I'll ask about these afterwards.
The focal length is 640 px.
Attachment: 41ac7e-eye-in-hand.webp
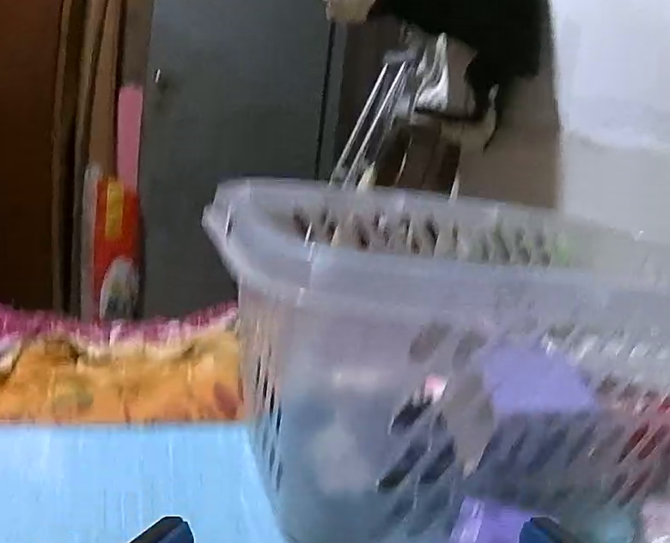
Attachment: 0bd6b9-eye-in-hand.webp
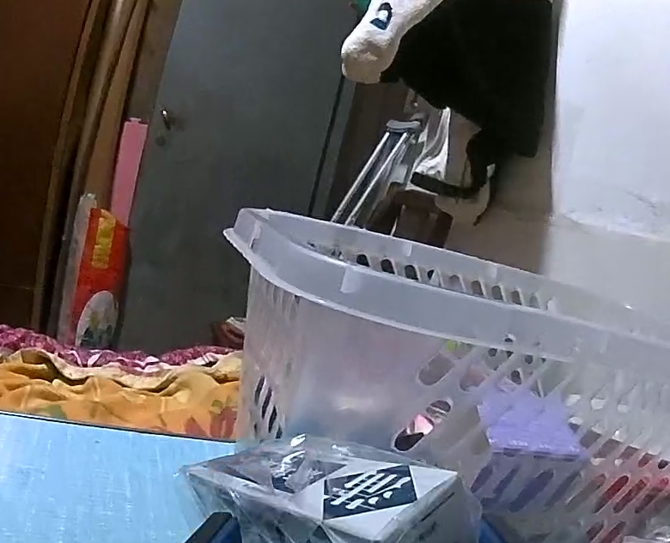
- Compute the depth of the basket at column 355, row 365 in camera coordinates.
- Depth: 8.7 in.
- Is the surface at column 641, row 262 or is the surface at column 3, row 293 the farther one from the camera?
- The surface at column 3, row 293 is the more distant one.
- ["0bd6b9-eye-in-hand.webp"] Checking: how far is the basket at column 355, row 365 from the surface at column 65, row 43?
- Just about 88.2 in.
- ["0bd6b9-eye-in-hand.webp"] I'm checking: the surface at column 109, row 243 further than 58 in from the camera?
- Yes
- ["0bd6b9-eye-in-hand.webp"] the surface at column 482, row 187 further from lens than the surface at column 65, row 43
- No
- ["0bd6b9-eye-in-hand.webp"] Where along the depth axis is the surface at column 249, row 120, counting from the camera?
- Maybe 104.8 in.
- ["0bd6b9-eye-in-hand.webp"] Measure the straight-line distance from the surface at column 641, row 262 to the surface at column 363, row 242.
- Roughly 33.4 in.
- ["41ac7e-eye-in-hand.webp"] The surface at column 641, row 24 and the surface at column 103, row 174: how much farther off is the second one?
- 55.3 in behind.
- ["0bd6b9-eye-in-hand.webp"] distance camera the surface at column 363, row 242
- Somewhere near 15.5 in.
